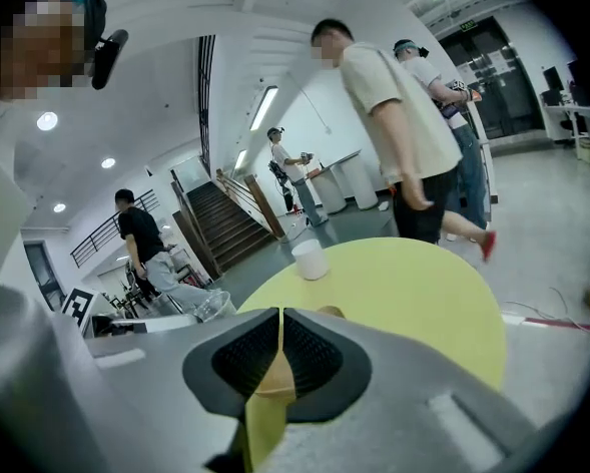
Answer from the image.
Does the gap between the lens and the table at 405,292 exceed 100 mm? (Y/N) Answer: Y
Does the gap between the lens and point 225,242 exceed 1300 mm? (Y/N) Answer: Y
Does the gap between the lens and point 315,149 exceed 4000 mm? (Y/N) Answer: N
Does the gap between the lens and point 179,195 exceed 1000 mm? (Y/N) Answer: Y
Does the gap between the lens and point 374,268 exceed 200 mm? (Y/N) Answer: Y
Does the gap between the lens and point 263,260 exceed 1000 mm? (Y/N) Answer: Y
